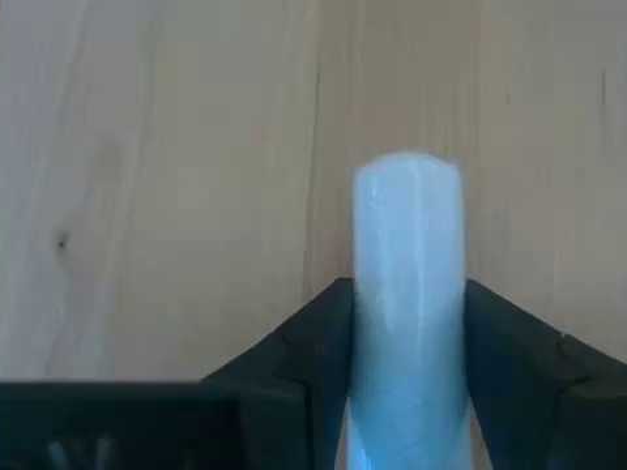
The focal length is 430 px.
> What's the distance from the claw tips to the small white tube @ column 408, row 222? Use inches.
1.0
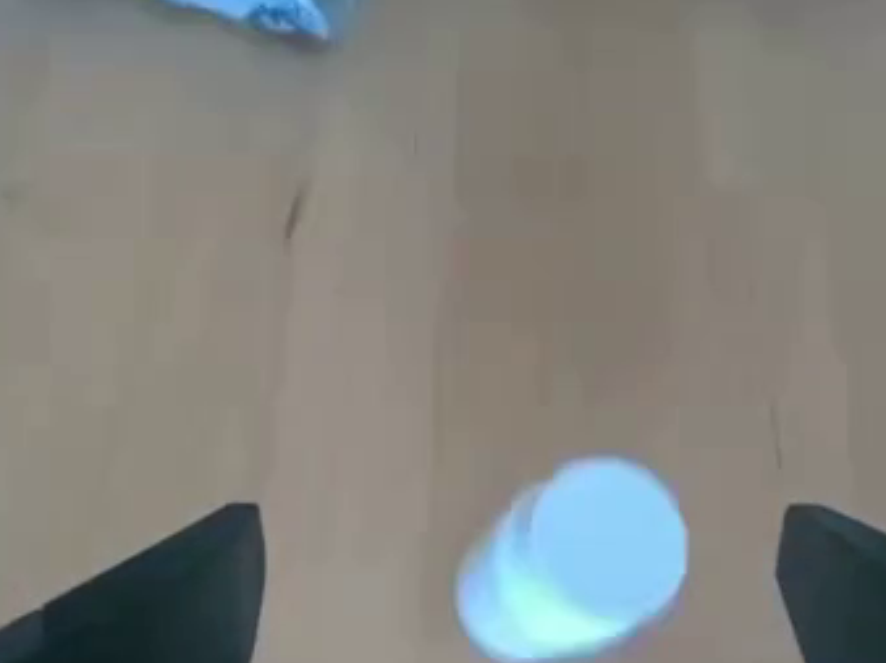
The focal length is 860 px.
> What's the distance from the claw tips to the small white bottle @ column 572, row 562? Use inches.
2.9
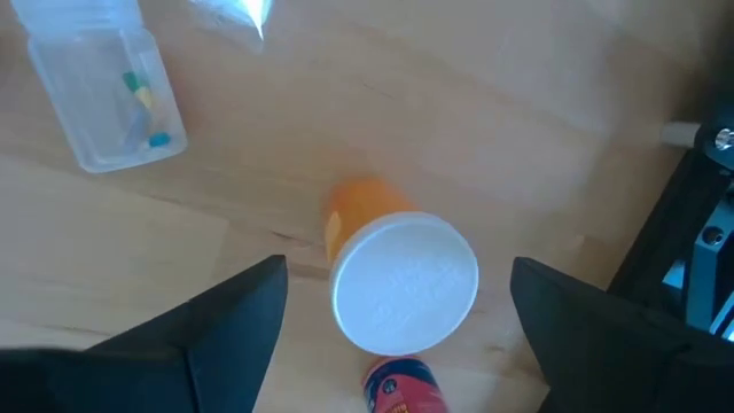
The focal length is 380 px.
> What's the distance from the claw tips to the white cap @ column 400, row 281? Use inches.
0.2
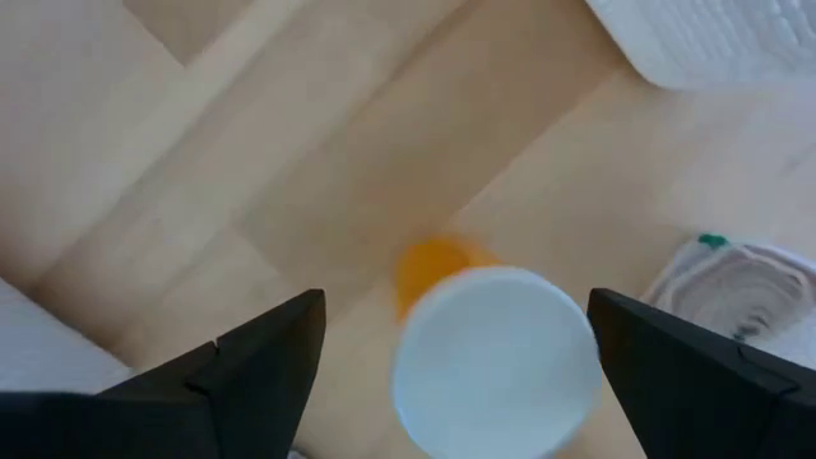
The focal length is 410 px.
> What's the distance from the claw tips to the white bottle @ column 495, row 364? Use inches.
1.2
